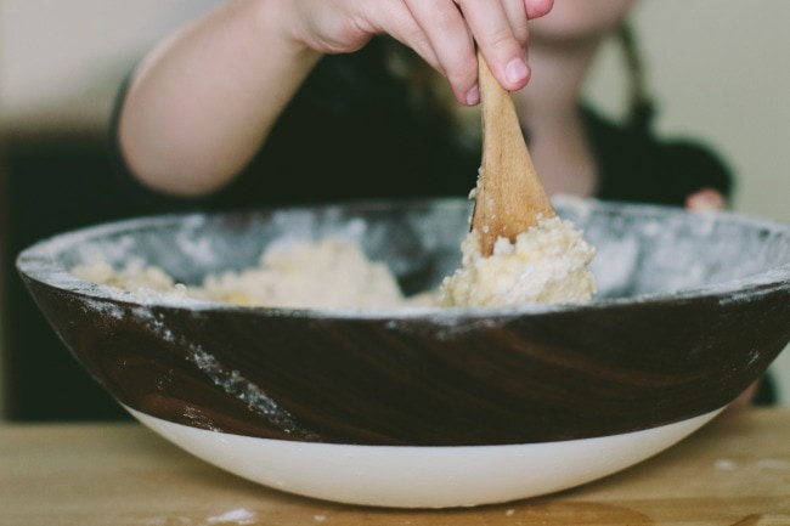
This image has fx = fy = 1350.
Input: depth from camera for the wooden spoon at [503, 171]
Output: 61.7 centimeters
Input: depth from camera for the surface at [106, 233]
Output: 71.2 centimeters
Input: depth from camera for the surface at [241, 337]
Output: 52.1 centimeters
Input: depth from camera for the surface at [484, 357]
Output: 51.4 centimeters
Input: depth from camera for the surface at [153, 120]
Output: 79.7 centimeters
